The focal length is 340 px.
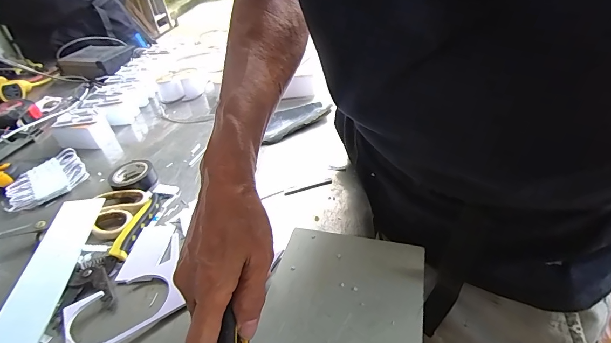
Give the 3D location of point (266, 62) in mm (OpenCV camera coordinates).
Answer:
(-37, -102, 316)

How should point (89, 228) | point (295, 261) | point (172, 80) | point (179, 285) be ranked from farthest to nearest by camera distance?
point (172, 80), point (89, 228), point (295, 261), point (179, 285)

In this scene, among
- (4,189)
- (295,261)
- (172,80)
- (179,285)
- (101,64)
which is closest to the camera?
(179,285)

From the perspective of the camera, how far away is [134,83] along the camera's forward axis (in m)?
0.679

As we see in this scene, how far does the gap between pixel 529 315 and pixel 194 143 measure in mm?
489

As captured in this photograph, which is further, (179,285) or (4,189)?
(4,189)

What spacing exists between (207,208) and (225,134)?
0.064m

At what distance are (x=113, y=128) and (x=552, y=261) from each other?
67.2 cm

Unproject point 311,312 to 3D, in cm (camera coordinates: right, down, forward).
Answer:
(0.5, 12.4, 30.0)

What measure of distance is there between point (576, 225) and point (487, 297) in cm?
11.6

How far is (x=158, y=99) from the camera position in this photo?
739mm

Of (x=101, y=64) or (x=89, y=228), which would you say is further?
(x=101, y=64)

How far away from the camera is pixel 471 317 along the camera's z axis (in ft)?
1.157

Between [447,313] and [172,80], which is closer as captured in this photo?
[447,313]

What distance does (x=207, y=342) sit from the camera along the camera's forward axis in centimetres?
23.7

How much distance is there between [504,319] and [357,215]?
0.175 metres

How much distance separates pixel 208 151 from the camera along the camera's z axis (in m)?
0.295

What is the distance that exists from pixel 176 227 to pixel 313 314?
198 millimetres

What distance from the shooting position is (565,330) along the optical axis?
309mm

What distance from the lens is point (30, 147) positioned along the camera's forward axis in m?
0.603

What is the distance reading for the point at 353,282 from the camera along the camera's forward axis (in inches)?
12.50

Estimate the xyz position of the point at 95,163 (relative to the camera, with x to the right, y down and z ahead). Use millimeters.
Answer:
(-333, -12, 533)

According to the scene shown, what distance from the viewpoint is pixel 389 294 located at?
30.4 centimetres
